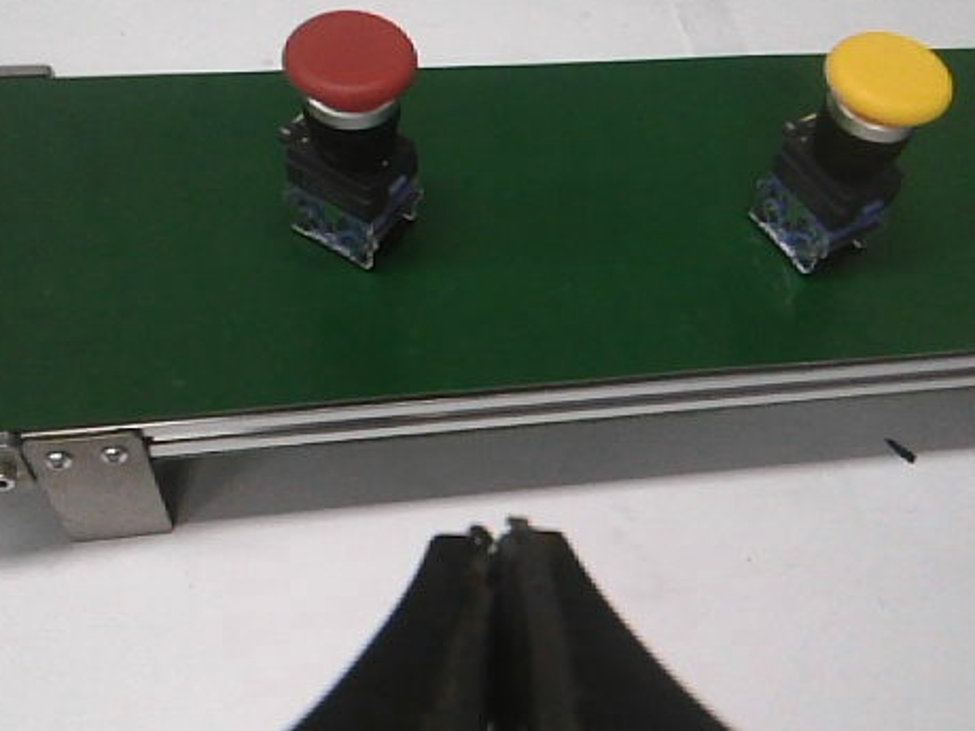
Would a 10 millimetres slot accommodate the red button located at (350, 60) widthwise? No.
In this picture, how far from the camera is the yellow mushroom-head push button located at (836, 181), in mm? Around 334 millimetres.
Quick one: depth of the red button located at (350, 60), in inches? Around 11.4 inches.
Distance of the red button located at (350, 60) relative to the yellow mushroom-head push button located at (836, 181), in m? Around 0.158 metres.
